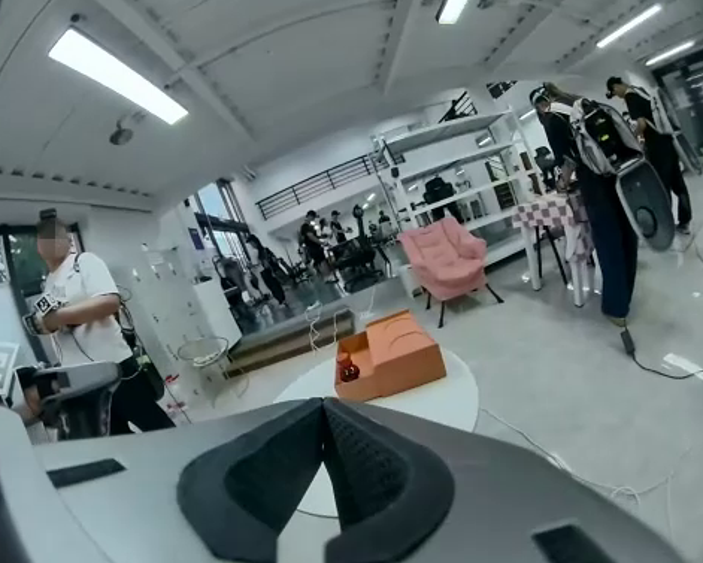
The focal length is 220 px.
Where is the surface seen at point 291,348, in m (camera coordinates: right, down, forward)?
(-0.717, 0.824, 2.614)

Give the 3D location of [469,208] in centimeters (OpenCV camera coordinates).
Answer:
(298.7, -182.4, 533.6)

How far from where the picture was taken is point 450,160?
247.6 cm

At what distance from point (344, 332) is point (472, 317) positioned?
1.37 meters

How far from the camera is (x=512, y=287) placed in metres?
2.12

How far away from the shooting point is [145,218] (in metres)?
2.58

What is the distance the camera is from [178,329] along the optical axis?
213.8 cm

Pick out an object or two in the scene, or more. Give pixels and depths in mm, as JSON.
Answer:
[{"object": "box", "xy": [396, 353], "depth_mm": 472}, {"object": "bottle", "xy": [348, 371], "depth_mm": 473}, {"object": "pink chair", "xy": [448, 256], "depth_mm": 2234}]

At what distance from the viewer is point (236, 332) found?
3.22m

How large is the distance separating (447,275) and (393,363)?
5.458 feet

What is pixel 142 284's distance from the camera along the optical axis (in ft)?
5.99

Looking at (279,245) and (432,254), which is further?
(279,245)

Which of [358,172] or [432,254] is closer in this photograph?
[432,254]

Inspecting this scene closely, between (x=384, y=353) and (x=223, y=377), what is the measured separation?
2.94 meters

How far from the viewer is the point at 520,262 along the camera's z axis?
8.689ft

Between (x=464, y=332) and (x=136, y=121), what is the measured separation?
363.0 centimetres

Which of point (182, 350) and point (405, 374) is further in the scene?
point (182, 350)

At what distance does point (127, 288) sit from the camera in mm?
1707
